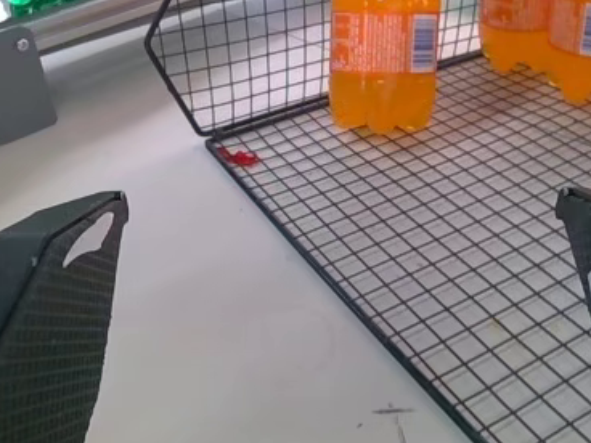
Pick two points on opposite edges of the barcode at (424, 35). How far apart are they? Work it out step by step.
Physical size ≈ 3.0 cm
Endpoints: (423, 71), (425, 15)
Size in the image = √((425 - 423)² + (71 - 15)²) = 56 px
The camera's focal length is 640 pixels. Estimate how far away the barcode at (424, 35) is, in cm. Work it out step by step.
Distance = focal length · physical size / size in the image = 640 · 3.0 / 56 = 34.3 cm
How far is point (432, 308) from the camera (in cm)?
26.1
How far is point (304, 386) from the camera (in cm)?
23.4
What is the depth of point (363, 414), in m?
0.222
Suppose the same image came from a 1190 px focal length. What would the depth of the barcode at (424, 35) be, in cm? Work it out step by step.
Distance = focal length · physical size / size in the image = 1190 · 3.0 / 56 = 63.8 cm
